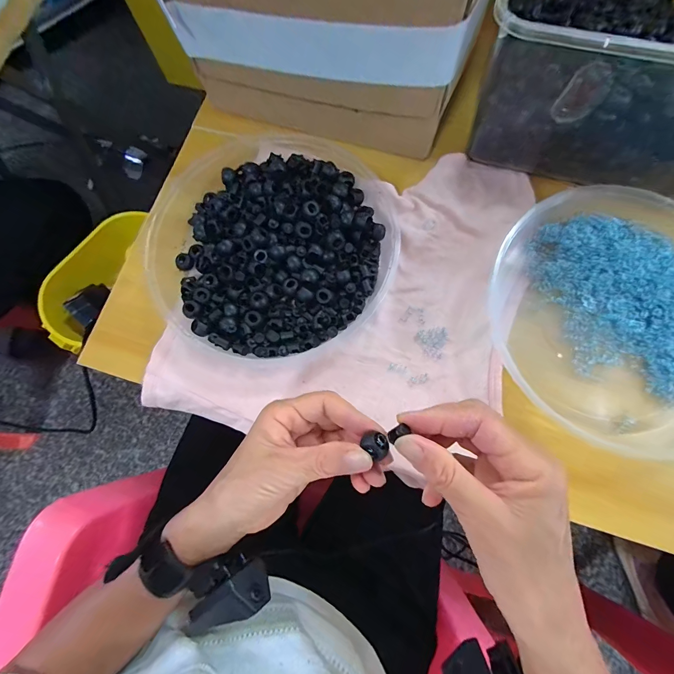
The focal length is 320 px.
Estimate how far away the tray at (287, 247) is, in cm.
32.2
